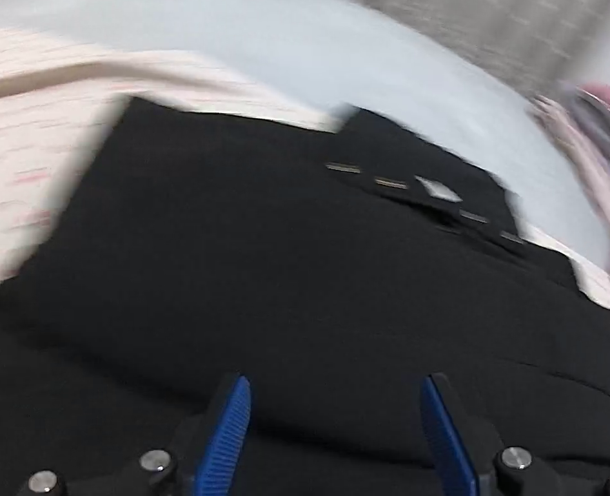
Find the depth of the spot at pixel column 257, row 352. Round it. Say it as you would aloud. Twenty-one centimetres.
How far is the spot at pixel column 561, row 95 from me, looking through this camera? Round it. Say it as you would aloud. One hundred eight centimetres.
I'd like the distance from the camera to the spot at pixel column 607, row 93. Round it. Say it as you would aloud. Eighty-six centimetres.
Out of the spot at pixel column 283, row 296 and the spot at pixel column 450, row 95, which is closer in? The spot at pixel column 283, row 296.
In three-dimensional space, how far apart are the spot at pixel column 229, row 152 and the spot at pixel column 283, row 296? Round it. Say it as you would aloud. Fourteen centimetres.
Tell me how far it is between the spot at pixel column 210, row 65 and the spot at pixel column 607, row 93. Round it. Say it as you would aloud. One hundred eleven centimetres.
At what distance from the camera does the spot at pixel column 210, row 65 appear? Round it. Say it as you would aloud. Forty-eight centimetres.
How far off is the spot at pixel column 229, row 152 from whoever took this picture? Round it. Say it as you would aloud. Thirty-two centimetres.
